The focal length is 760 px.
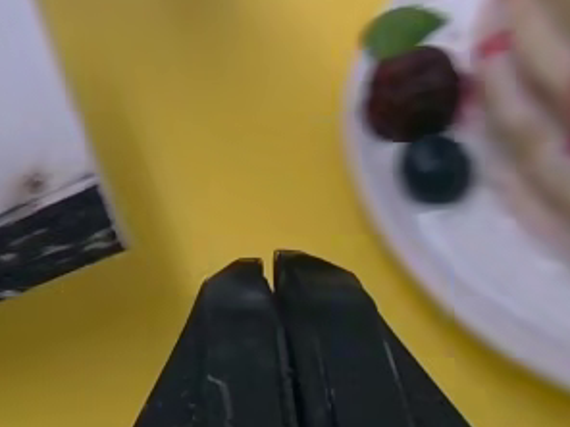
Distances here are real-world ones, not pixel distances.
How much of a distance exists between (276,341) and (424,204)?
79 mm

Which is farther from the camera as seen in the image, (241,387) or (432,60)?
(432,60)

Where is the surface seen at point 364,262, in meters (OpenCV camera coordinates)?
(0.016, 0.010, 0.155)

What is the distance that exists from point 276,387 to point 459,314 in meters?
0.078

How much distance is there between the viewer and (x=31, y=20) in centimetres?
11.9

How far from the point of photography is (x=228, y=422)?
6.6 cm

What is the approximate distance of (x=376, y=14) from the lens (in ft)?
0.631

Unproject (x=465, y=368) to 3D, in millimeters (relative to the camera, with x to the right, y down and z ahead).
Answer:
(33, 29, 144)

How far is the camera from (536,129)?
13.1 cm

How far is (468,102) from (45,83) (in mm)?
82

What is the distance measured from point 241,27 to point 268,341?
0.129 m

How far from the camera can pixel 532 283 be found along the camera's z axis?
5.46 inches

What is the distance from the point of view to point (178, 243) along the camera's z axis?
15.4 cm

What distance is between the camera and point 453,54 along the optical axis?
15.7 cm

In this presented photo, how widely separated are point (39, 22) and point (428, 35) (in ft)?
0.284

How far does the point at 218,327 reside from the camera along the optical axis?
77 mm

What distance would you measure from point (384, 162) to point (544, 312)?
41mm

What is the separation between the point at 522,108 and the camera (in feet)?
0.437

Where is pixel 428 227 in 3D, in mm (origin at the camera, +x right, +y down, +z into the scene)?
(27, 3, 147)
